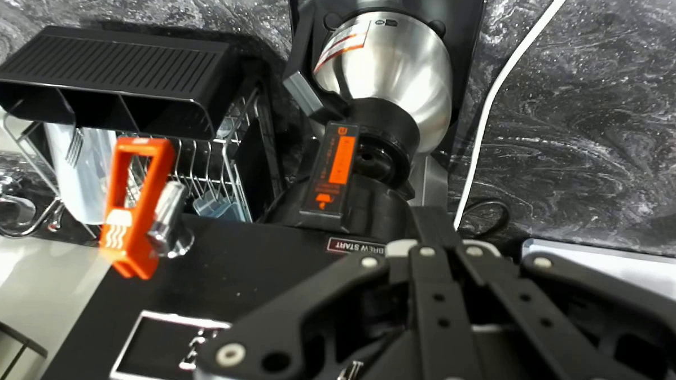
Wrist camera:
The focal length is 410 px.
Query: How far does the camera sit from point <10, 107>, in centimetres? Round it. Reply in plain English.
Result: The depth is 47 centimeters.
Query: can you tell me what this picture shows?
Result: a black robot gripper over a counter with a silver and black coffee machine, a dish rack, an orange clip-like object and dark marbled surfaces around them.
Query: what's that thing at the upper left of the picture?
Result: it's a wire dish rack with a black slotted tray or cover on top.
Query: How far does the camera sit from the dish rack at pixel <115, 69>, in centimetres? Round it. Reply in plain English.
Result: About 45 centimeters from the camera.
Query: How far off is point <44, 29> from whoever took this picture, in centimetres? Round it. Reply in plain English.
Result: Close to 51 centimeters.
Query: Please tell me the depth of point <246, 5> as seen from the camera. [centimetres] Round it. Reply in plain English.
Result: Around 51 centimeters.
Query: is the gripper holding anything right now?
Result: can't tell, its fingertips are hard to make out
